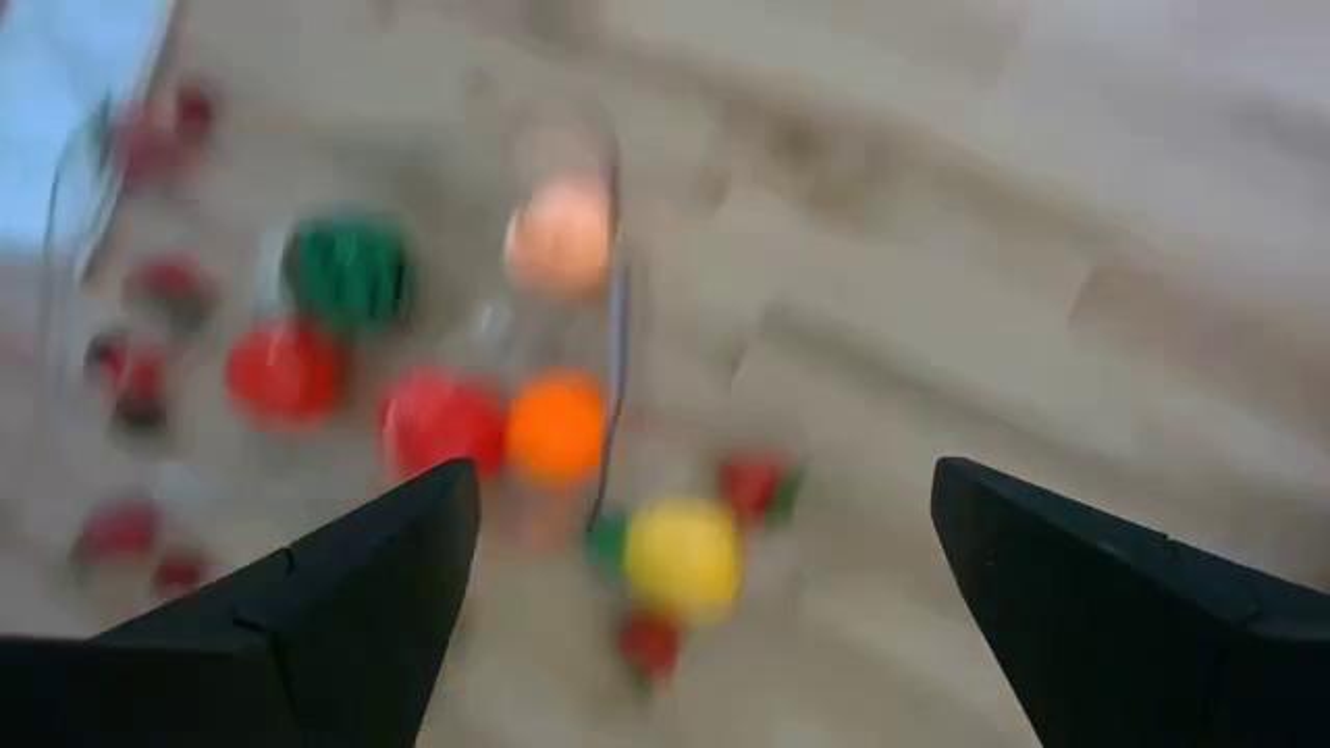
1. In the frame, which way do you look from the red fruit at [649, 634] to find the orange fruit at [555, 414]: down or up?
Up
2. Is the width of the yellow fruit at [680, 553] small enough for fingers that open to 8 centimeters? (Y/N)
Y
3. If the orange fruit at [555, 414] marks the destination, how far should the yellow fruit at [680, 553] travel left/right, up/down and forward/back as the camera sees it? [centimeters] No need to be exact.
Left by 6 centimeters, up by 6 centimeters, forward by 2 centimeters
